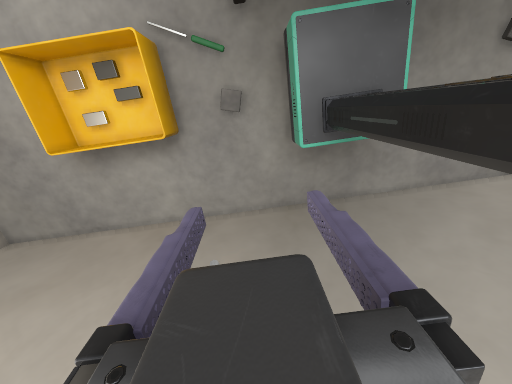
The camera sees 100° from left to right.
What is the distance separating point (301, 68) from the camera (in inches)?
28.96

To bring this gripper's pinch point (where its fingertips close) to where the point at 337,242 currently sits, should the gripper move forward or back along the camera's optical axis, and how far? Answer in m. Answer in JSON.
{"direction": "back", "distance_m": 0.061}

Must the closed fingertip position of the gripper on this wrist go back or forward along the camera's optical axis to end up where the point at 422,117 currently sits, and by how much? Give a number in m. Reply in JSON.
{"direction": "forward", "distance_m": 0.174}

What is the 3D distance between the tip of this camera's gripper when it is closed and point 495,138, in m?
0.291

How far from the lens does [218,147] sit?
3.497 ft

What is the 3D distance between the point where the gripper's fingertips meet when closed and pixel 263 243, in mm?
753

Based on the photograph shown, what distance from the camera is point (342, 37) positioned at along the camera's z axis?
706 millimetres

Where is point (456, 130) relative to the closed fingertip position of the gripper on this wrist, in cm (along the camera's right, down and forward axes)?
(27.0, -9.6, 12.0)

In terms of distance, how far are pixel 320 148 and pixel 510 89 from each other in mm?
854

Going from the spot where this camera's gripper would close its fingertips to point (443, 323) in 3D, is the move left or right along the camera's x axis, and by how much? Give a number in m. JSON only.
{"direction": "right", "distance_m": 0.054}

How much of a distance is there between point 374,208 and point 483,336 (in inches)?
24.19

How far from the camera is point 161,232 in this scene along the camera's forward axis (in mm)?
1108

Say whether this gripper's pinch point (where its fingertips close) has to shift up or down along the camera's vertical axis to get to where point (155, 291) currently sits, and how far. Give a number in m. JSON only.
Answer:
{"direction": "down", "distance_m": 0.028}

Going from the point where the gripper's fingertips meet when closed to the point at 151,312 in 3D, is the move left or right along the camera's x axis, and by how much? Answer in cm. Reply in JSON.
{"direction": "left", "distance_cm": 3.9}

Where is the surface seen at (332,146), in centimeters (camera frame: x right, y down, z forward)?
(38.4, -22.8, 107.7)

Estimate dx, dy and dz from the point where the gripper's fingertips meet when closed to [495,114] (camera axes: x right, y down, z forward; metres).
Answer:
(0.268, -0.099, 0.071)

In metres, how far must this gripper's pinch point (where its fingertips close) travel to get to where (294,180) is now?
0.994

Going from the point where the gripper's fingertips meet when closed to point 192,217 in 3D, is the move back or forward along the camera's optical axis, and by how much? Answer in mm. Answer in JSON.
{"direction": "back", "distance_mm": 18}

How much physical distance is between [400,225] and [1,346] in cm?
137.3

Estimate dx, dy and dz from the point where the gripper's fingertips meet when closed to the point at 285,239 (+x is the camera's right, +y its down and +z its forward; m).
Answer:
(0.124, 0.185, 0.729)
